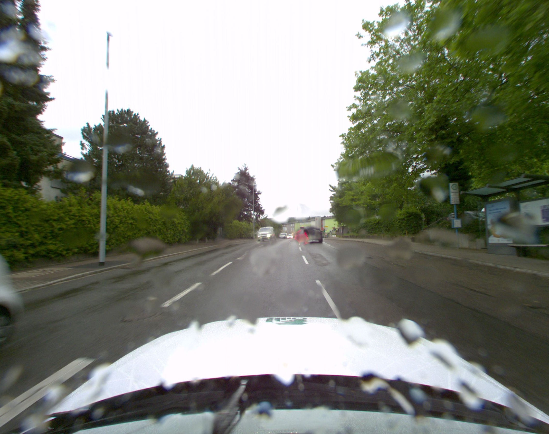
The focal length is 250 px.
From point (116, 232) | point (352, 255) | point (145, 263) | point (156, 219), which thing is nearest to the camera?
point (145, 263)

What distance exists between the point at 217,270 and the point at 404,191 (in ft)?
54.8

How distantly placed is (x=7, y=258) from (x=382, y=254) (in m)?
13.7

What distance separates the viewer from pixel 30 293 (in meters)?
3.68

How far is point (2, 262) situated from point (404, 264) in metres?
10.7

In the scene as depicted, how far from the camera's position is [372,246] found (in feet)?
58.4

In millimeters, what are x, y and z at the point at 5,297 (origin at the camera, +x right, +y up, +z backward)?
(-3500, -1038, -3345)

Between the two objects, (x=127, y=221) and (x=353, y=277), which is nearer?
(x=353, y=277)

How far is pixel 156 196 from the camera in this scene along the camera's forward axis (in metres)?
23.9

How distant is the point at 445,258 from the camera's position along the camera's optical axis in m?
10.9

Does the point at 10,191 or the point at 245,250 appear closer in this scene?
the point at 10,191

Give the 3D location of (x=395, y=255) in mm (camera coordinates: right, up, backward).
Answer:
(6066, -1920, -12202)

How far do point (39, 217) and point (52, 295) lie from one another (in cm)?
849

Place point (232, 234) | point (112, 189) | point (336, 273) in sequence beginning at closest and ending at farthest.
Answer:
point (336, 273) < point (112, 189) < point (232, 234)

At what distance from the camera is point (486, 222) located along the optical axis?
1091 centimetres

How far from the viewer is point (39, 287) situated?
12.5 feet

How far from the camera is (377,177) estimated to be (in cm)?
1754

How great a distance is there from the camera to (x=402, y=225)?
20.7 meters

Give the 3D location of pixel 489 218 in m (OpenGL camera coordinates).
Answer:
(9.59, -0.06, -10.75)

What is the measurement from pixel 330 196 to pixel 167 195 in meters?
27.8

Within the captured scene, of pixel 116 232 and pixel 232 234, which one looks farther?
pixel 232 234

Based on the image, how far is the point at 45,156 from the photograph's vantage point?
36.5 ft

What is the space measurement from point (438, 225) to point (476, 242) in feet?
12.2
